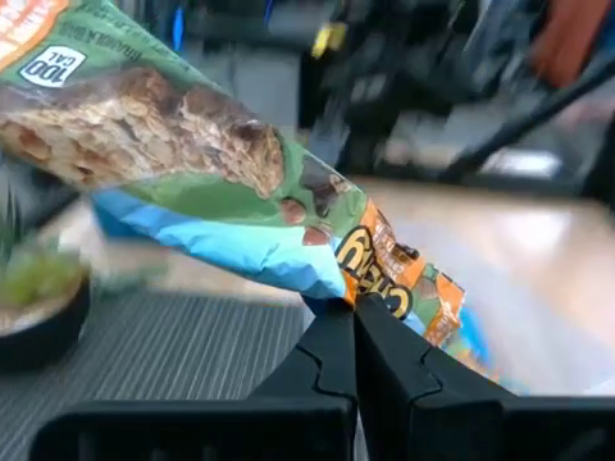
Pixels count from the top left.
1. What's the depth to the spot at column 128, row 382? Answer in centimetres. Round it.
Somewhere near 31 cm.
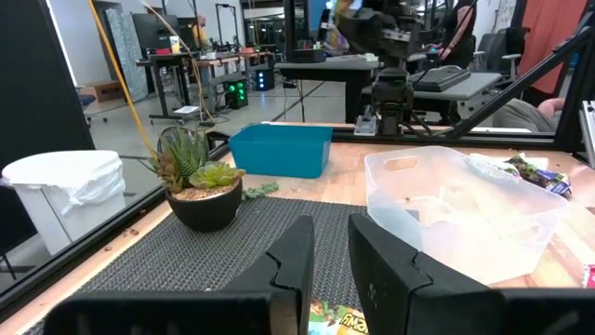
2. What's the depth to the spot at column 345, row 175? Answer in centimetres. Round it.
Somewhere near 56 cm.
